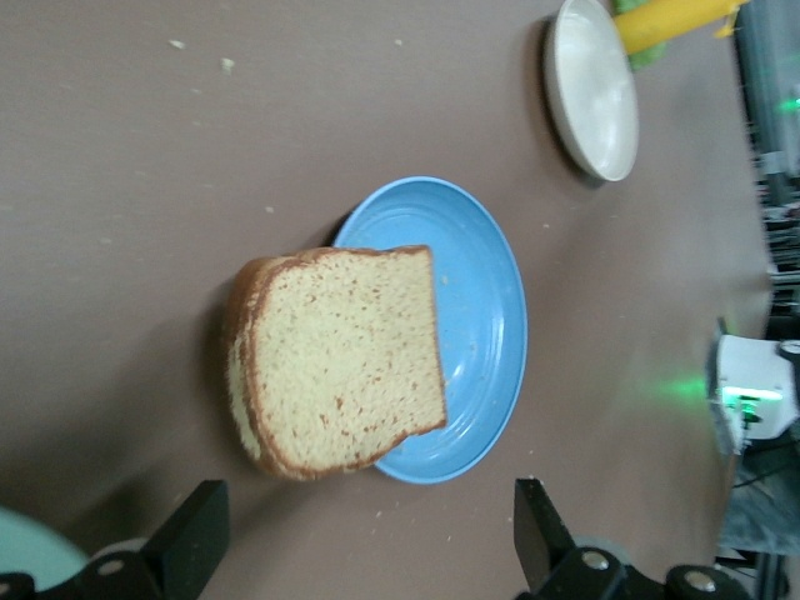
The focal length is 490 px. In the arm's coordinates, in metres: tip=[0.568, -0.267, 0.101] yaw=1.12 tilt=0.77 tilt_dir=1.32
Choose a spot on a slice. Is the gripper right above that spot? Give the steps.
Slice: pixel (339, 363)
Going straight down, the gripper lands at: (292, 460)
Error right in the image ≈ 0.028 m
Error up in the image ≈ 0.039 m
Image right, in the arm's axes = (cos(yaw), sin(yaw)) = (cos(1.12), sin(1.12)) = (0.436, 0.900)
Image up, in the arm's axes = (-sin(yaw), cos(yaw)) = (-0.900, 0.436)
Move = error right · image right + error up · image up = 0.028 · (0.436, 0.900) + 0.039 · (-0.900, 0.436) = (-0.023, 0.042) m
Goal = tip + move = (0.568, -0.267) + (-0.023, 0.042) = (0.545, -0.225) m
Distance to move = √((-0.023)² + 0.042²) = 0.048 m
Lined up (within 0.02 m)? 0.048 ≥ 0.02, so no
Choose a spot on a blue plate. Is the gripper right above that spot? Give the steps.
Blue plate: pixel (486, 289)
Going straight down, the gripper lands at: (292, 460)
Error right in the image ≈ 0.205 m
Error up in the image ≈ 0.085 m
Image right, in the arm's axes = (cos(yaw), sin(yaw)) = (cos(1.12), sin(1.12)) = (0.436, 0.900)
Image up, in the arm's axes = (-sin(yaw), cos(yaw)) = (-0.900, 0.436)
Move = error right · image right + error up · image up = 0.205 · (0.436, 0.900) + 0.085 · (-0.900, 0.436) = (0.013, 0.222) m
Goal = tip + move = (0.568, -0.267) + (0.013, 0.222) = (0.581, -0.045) m
Distance to move = √(0.013² + 0.222²) = 0.222 m
Lined up (within 0.02 m)? 0.222 ≥ 0.02, so no
